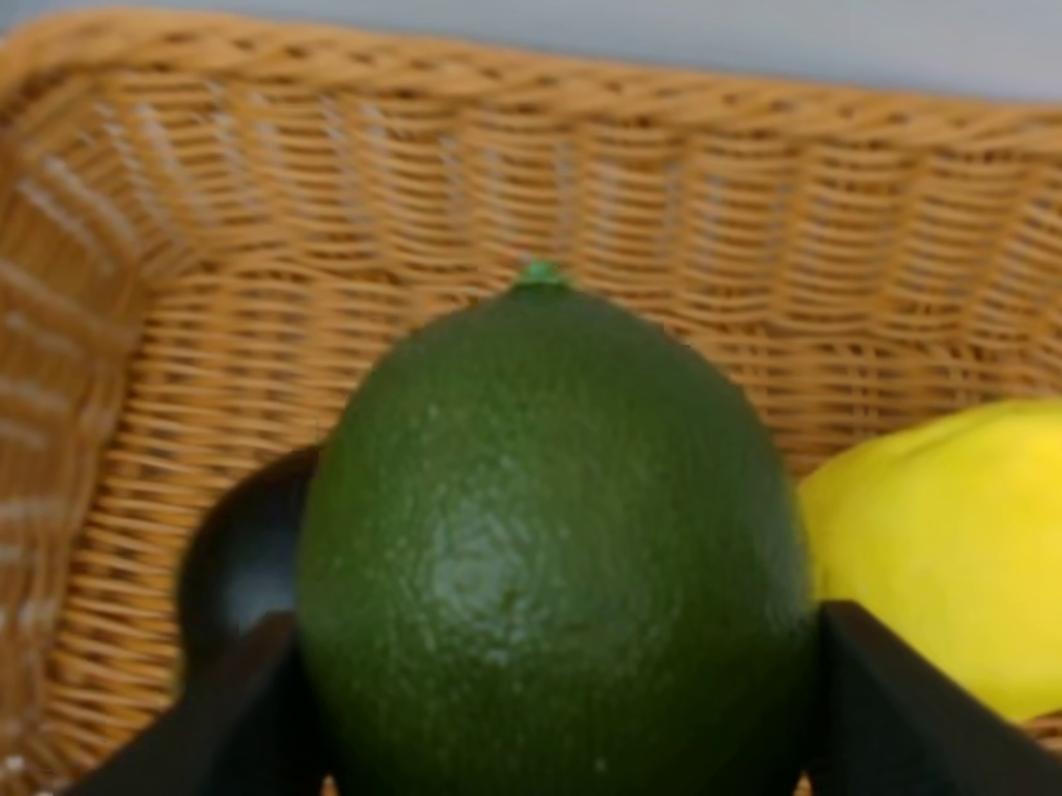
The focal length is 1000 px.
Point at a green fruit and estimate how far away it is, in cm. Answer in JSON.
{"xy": [555, 579], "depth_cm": 8.7}
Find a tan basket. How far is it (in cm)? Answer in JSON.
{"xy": [241, 199], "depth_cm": 24.9}
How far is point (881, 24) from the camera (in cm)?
22.3
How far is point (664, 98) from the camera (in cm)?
22.4
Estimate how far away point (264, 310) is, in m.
0.260
